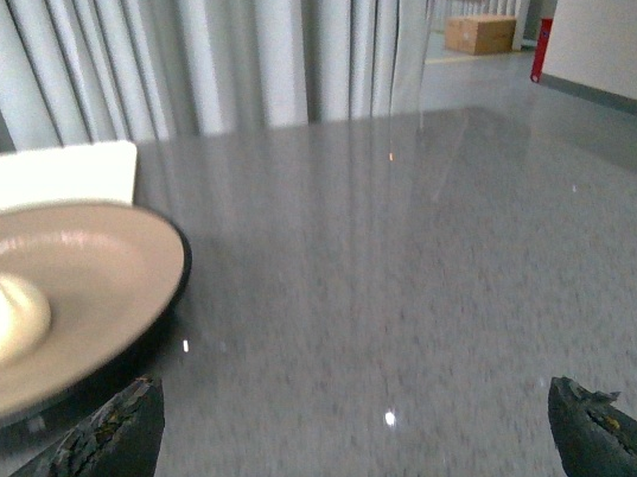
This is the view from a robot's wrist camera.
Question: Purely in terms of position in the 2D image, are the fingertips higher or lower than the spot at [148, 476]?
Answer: higher

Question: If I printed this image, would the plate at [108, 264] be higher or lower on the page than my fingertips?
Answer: higher

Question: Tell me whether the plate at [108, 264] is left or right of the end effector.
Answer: left

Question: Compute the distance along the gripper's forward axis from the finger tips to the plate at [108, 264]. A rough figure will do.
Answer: about 8 inches

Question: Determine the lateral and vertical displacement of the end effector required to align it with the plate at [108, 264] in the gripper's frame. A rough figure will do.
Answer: left: 6 inches / down: 3 inches

